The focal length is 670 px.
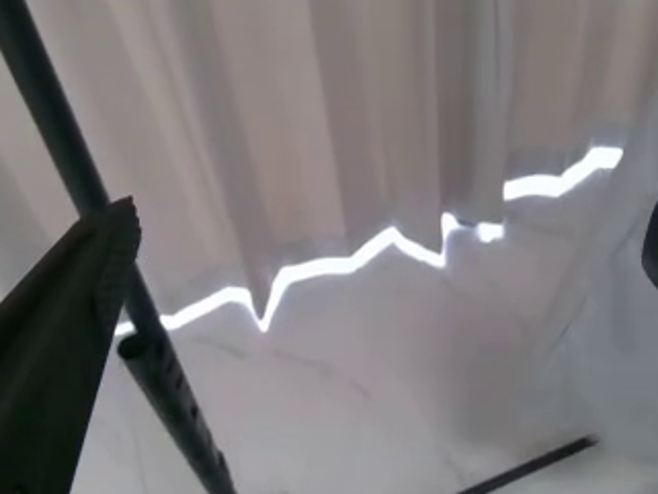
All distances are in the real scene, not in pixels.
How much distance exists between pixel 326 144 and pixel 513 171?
0.504 m

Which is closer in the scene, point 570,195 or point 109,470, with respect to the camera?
point 109,470

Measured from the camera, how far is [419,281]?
1.463 metres

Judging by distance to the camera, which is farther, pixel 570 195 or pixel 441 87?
pixel 570 195

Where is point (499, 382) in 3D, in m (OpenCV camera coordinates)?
(0.331, 0.261, 1.275)

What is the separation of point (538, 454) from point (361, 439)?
315 millimetres

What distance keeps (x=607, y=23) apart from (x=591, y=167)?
1.261ft

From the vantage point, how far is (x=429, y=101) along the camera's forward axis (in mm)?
1287

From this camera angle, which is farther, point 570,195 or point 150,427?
point 570,195

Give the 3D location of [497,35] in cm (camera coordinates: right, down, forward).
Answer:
(31.1, -38.8, 120.4)

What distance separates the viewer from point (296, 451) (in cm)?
123.1

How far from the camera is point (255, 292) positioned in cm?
142.1

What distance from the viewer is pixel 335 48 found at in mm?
1181

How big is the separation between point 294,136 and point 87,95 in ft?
1.264

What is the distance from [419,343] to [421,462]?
0.832 ft

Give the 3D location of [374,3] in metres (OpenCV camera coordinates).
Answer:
(0.081, -0.424, 1.144)

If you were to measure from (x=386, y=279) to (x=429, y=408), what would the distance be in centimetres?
32.9

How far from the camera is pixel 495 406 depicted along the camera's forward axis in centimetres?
124.0

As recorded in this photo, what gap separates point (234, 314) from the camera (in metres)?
1.458

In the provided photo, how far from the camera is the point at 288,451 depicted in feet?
4.044

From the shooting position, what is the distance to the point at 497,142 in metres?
1.376
